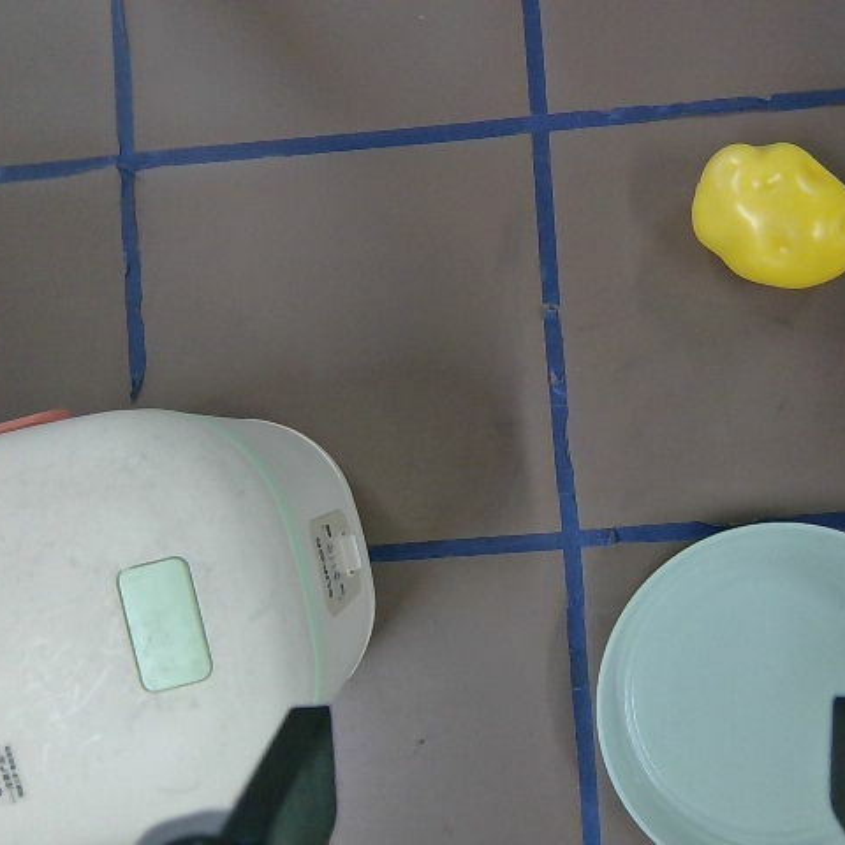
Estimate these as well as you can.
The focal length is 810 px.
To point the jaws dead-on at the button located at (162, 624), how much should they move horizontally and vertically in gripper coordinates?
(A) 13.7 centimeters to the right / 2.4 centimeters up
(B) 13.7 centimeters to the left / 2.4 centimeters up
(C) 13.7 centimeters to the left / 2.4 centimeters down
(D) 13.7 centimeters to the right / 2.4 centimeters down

C

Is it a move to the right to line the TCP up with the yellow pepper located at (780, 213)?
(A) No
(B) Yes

B

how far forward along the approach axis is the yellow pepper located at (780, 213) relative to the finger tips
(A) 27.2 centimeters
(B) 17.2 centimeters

A

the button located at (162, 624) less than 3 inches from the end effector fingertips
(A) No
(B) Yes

A

